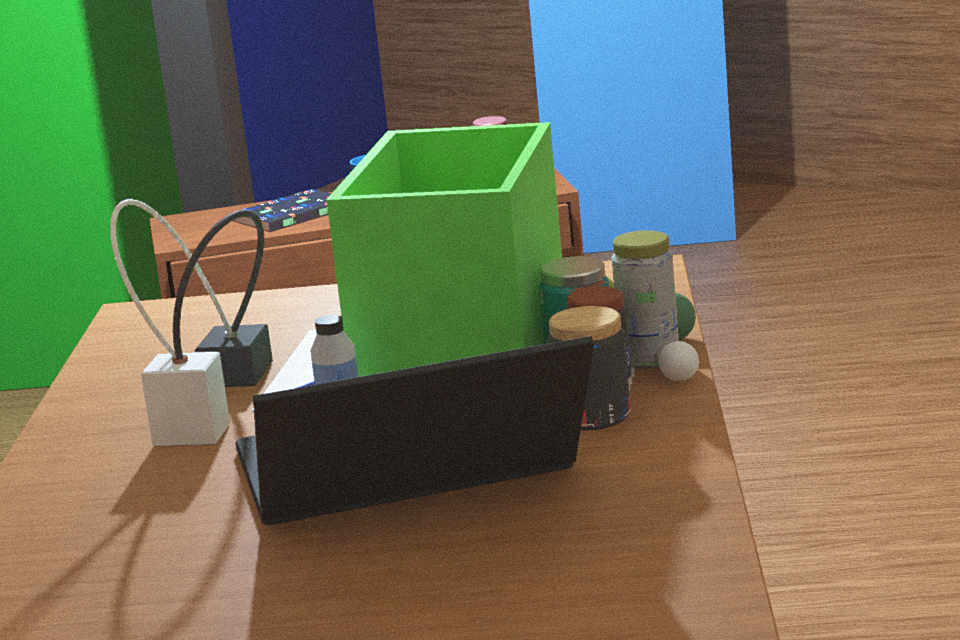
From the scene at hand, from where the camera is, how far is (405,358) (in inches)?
85.29

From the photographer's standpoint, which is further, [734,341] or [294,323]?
[734,341]

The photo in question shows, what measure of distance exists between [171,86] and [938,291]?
1841mm

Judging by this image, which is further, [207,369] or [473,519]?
[207,369]

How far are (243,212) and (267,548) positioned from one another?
1.473ft

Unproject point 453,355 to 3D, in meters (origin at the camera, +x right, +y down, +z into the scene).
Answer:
(-0.029, 0.039, 2.155)

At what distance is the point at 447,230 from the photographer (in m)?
2.108

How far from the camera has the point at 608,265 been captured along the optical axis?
2.537m

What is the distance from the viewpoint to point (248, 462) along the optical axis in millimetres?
1989

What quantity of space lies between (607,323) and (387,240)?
28.0 centimetres

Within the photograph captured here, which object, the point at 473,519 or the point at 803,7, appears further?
the point at 803,7

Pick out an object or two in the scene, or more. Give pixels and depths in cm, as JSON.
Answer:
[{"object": "jar", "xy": [646, 293], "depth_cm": 212.8}, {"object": "laptop", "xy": [416, 431], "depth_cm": 181.2}]

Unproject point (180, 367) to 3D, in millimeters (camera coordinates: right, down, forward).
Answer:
(-313, 50, 2066)

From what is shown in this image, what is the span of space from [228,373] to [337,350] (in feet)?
0.670

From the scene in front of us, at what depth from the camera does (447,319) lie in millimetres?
2142

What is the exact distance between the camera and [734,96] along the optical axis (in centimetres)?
557.5

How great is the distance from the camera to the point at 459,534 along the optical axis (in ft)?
5.943

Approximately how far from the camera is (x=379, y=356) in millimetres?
2171
